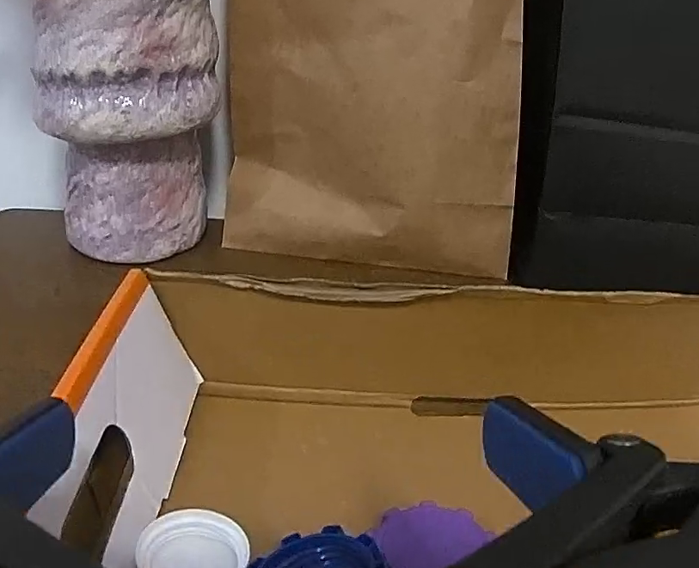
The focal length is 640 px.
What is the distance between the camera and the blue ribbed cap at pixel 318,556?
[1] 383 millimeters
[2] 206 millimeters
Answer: [2]
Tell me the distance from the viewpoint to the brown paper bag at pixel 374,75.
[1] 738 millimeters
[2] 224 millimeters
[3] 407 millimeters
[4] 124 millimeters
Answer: [3]
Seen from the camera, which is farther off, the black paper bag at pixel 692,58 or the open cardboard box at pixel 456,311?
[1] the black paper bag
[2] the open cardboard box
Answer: [1]
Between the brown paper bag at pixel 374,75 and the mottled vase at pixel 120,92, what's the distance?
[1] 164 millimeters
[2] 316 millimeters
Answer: [1]
